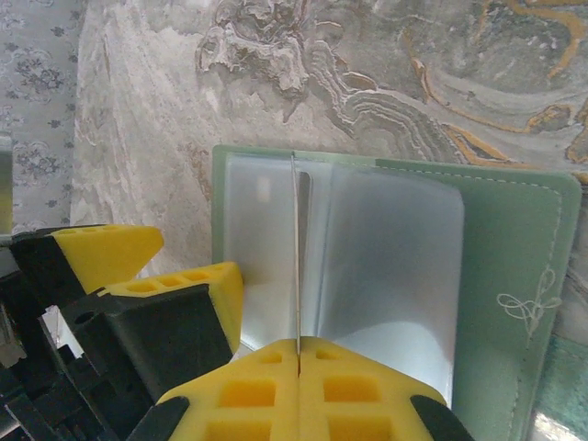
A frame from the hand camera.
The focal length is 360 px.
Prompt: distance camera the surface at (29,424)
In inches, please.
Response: 4.8 in

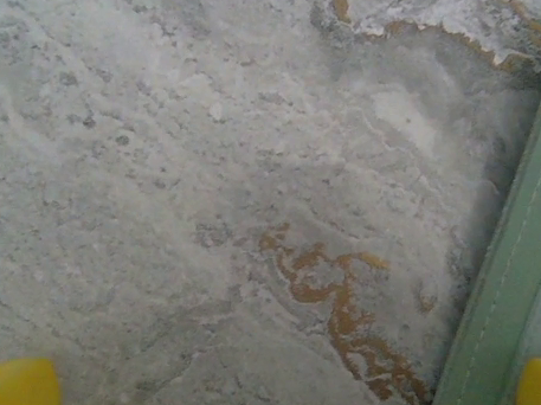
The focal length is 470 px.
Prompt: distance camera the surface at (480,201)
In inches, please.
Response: 3.9 in

